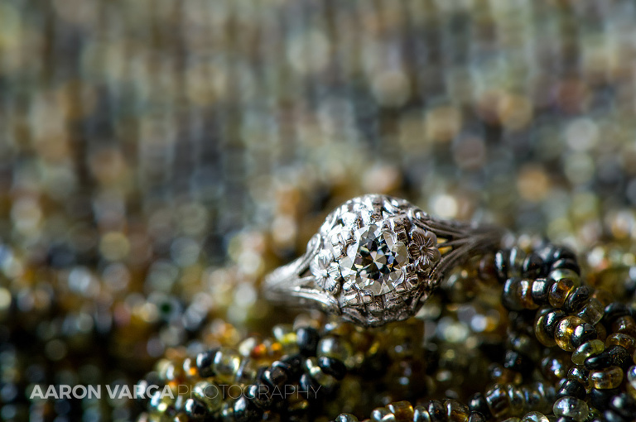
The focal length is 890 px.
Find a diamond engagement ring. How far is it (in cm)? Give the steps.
Pixel: (376, 261)
Edges: (265, 290), (500, 229)
Apparent span = √((500 - 265)² + (290 - 229)²) = 243 px
Physical span ≈ 1.8 cm
Distance = focal length · physical span / apparent span = 890 · 1.8 / 243 = 6.6 cm
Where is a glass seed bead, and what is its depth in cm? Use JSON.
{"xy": [561, 286], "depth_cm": 6.6}
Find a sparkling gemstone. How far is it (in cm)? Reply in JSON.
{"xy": [373, 261], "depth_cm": 6.6}
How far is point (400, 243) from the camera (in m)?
0.066
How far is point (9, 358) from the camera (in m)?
0.081
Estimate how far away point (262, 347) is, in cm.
7.2
